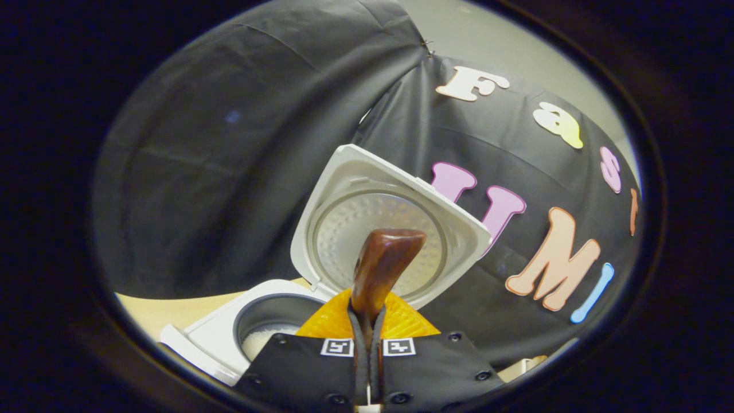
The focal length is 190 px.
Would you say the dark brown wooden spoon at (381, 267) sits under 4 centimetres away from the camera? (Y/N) N.
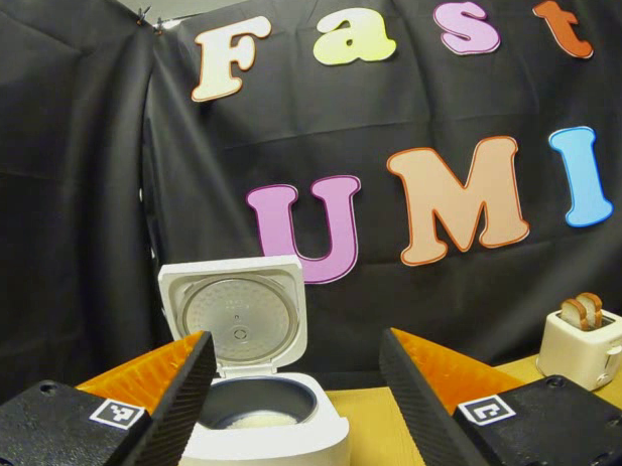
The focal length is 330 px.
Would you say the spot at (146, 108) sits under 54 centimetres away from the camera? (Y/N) N.
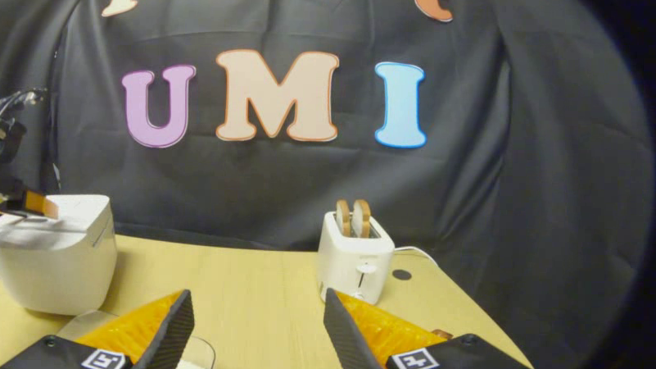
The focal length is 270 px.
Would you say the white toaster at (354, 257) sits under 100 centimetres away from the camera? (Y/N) Y.
